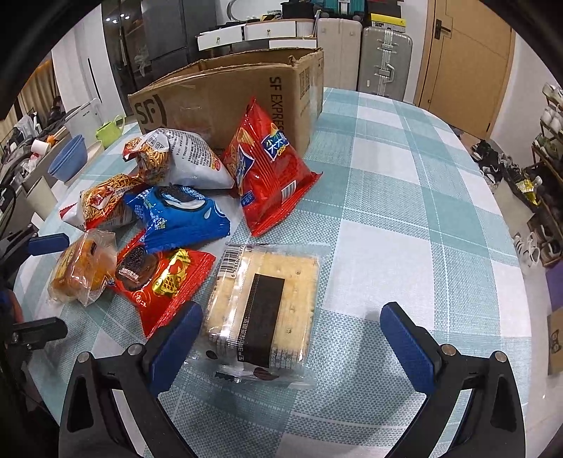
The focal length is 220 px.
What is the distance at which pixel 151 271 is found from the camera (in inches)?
4.72

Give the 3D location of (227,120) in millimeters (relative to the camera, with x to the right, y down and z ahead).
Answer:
(-62, -119, 178)

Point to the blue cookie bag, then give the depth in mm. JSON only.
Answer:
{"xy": [179, 215], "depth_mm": 133}

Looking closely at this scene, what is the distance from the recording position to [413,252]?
0.509 feet

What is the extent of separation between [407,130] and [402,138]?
0.157ft

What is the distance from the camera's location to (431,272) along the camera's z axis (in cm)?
14.4

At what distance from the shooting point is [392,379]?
0.10m

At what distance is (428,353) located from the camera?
0.203ft

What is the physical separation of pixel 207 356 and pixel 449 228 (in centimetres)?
22.8

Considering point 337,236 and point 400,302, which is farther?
point 337,236

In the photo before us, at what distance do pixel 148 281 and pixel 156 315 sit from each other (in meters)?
0.02

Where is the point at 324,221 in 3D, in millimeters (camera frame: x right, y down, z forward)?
(28, -19, 177)

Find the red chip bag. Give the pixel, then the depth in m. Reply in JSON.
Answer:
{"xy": [267, 165], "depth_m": 0.152}

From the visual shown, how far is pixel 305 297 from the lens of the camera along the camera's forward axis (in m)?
0.11

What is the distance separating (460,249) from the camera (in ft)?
0.51

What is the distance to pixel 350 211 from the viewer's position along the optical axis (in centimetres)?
18.2

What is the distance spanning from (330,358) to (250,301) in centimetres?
5.9

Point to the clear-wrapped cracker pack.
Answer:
[263,307]

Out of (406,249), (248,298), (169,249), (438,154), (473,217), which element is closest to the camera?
(248,298)

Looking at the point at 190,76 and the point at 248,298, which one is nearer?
the point at 248,298
